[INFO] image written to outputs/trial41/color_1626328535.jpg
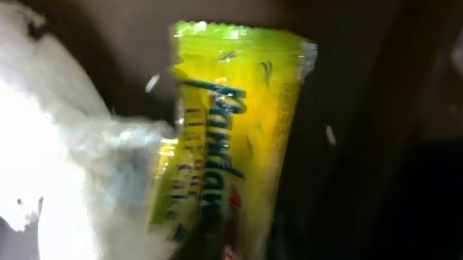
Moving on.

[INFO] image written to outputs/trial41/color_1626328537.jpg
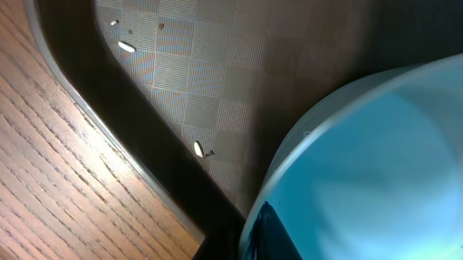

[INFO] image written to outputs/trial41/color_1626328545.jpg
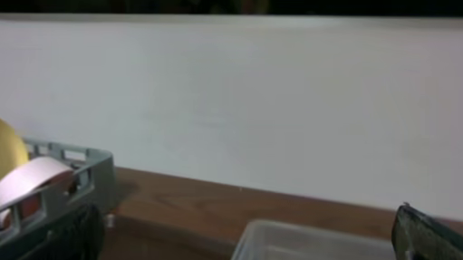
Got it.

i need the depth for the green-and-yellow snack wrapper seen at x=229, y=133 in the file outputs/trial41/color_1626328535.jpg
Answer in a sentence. The green-and-yellow snack wrapper seen at x=229, y=133 in the file outputs/trial41/color_1626328535.jpg lies at roughly 8.4 cm from the camera.
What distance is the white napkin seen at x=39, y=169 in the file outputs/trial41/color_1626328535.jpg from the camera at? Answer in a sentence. Relative to the camera, the white napkin seen at x=39, y=169 in the file outputs/trial41/color_1626328535.jpg sits at a depth of 7.9 cm.
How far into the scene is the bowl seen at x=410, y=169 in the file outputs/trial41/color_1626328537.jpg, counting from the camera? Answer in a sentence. Looking through the camera, the bowl seen at x=410, y=169 in the file outputs/trial41/color_1626328537.jpg is about 10.8 cm away.
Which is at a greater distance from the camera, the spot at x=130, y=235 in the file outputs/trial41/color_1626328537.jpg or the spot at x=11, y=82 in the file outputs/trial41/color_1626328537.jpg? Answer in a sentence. Of the spot at x=130, y=235 in the file outputs/trial41/color_1626328537.jpg and the spot at x=11, y=82 in the file outputs/trial41/color_1626328537.jpg, the camera is farther from the spot at x=130, y=235 in the file outputs/trial41/color_1626328537.jpg.
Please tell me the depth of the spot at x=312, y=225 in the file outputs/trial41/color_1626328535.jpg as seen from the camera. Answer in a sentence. The depth of the spot at x=312, y=225 in the file outputs/trial41/color_1626328535.jpg is 10.2 cm.
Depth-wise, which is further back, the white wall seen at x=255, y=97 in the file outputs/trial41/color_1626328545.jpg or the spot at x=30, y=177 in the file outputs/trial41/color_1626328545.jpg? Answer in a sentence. Of the white wall seen at x=255, y=97 in the file outputs/trial41/color_1626328545.jpg and the spot at x=30, y=177 in the file outputs/trial41/color_1626328545.jpg, the one sitting further away is the white wall seen at x=255, y=97 in the file outputs/trial41/color_1626328545.jpg.
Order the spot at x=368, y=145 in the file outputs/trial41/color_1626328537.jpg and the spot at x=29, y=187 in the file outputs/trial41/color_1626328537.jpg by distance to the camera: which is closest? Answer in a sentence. In the comparison between the spot at x=368, y=145 in the file outputs/trial41/color_1626328537.jpg and the spot at x=29, y=187 in the file outputs/trial41/color_1626328537.jpg, the closer to the camera is the spot at x=368, y=145 in the file outputs/trial41/color_1626328537.jpg.
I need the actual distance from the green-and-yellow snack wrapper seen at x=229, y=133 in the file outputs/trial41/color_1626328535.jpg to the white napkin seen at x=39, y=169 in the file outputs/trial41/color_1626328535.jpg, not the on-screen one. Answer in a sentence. Measured point to point, the green-and-yellow snack wrapper seen at x=229, y=133 in the file outputs/trial41/color_1626328535.jpg and the white napkin seen at x=39, y=169 in the file outputs/trial41/color_1626328535.jpg are 5.1 cm apart.
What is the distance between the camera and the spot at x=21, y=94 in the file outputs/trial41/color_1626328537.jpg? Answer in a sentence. The spot at x=21, y=94 in the file outputs/trial41/color_1626328537.jpg sits 11.3 cm from the camera.
